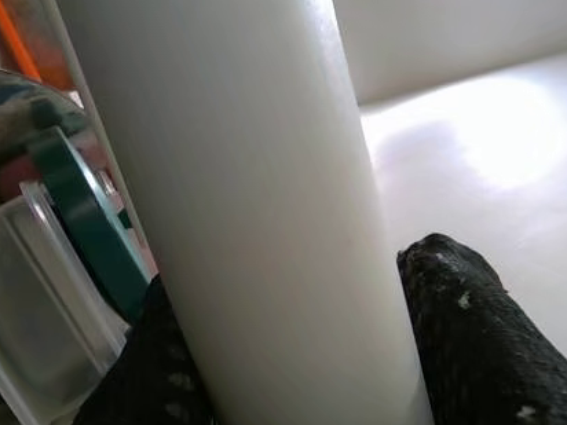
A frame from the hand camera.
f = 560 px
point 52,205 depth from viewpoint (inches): 26.8
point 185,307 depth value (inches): 2.5
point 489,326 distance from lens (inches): 2.5
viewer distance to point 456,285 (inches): 2.8
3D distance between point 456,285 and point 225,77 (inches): 1.5
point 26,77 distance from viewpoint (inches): 37.6
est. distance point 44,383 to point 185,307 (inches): 26.9
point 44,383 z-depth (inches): 25.8
